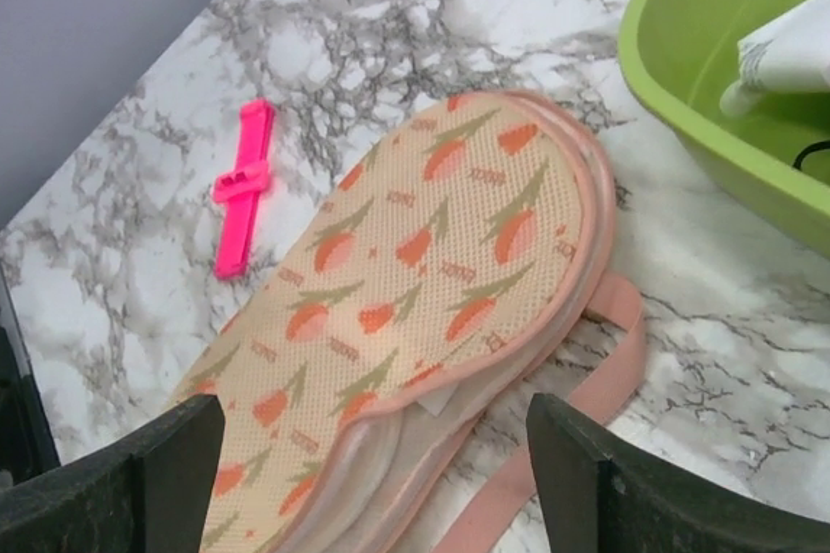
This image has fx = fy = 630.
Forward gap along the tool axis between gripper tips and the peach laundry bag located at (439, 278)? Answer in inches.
5.7

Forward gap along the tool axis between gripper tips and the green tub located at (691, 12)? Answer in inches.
8.1

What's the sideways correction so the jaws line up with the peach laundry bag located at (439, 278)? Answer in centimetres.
right 2.9

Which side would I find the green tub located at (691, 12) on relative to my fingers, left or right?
right

